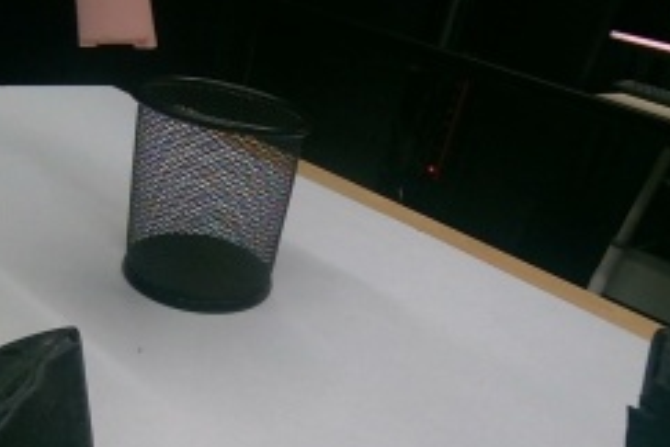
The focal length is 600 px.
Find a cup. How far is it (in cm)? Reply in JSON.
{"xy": [210, 194], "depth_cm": 27.8}
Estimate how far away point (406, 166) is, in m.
1.80
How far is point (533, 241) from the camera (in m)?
1.73
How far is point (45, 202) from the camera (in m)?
0.38
